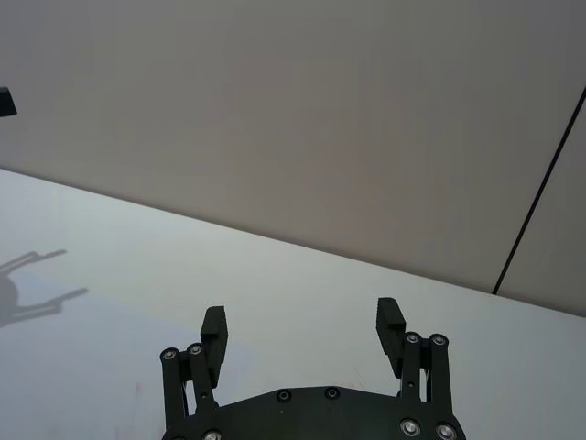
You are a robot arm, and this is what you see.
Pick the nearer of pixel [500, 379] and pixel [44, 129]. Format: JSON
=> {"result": "pixel [500, 379]"}
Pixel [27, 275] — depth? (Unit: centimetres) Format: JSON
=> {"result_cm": 40.8}
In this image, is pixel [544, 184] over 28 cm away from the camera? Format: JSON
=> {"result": true}
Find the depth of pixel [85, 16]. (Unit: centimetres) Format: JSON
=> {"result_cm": 44.5}
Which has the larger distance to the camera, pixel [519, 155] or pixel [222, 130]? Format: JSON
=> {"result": "pixel [222, 130]"}
